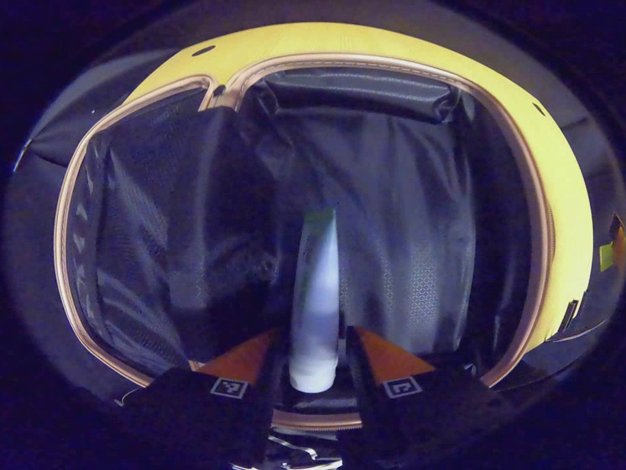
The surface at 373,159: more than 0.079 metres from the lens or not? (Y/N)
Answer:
Y
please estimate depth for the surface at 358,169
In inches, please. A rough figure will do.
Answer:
about 7 inches
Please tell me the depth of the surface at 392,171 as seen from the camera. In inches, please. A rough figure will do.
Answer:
about 7 inches
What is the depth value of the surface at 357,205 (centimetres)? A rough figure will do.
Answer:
about 17 centimetres
